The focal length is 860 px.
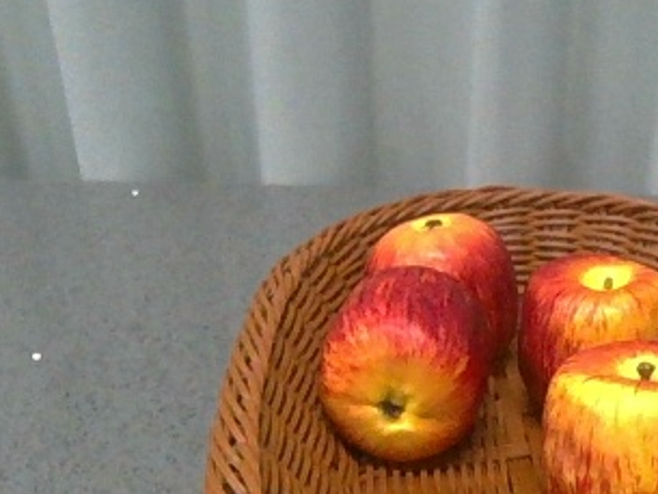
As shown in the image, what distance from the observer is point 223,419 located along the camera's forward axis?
0.275m

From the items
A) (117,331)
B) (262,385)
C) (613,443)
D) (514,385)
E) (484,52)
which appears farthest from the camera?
(484,52)

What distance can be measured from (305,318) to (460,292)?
6.8 centimetres

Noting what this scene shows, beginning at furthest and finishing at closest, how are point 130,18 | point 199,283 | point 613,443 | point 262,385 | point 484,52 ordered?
point 130,18 > point 484,52 > point 199,283 > point 262,385 > point 613,443

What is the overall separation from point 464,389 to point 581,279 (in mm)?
66

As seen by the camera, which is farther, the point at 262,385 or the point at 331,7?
the point at 331,7

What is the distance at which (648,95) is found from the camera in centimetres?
63.5

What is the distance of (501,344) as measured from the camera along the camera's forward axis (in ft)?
1.225

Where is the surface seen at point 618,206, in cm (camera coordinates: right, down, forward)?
(14.9, -2.2, 43.5)

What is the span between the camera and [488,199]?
45.3 cm

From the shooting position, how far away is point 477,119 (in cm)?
64.2

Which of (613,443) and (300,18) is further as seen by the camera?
(300,18)

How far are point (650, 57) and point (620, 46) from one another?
24mm

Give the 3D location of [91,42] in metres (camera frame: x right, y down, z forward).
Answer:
(-0.166, -0.144, 0.675)

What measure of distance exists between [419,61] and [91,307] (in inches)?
12.19

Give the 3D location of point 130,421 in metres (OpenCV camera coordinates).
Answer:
(-0.087, 0.078, 0.395)

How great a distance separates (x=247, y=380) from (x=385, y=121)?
437 mm

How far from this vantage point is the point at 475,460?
1.091 feet

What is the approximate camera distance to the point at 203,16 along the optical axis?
0.690 meters

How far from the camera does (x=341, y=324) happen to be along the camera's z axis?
1.048ft

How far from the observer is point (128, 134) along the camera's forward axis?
0.708m

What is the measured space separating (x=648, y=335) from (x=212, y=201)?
41.7cm
